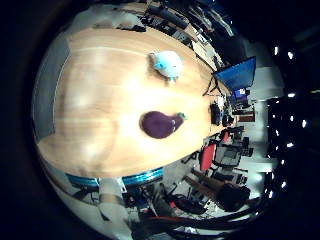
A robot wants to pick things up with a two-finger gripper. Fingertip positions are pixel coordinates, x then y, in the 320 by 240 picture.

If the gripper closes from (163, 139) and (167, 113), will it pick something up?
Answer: Yes

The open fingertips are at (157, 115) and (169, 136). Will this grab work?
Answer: No

